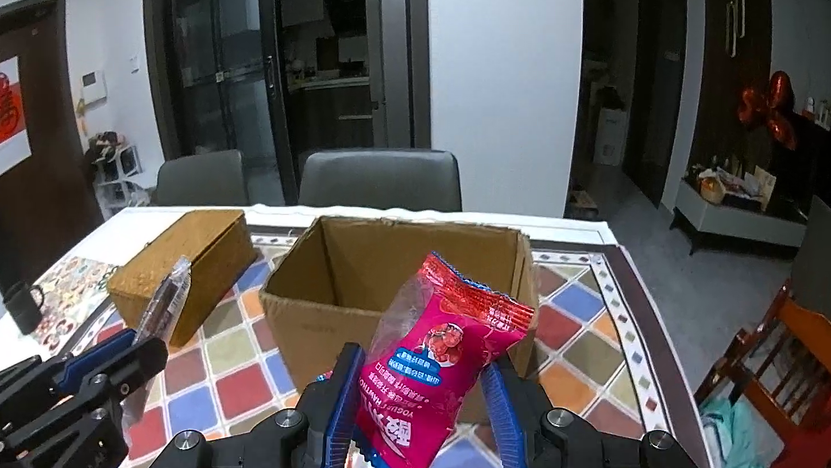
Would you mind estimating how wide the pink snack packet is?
about 3 cm
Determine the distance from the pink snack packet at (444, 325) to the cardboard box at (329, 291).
about 36 cm
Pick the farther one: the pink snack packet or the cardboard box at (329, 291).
the cardboard box
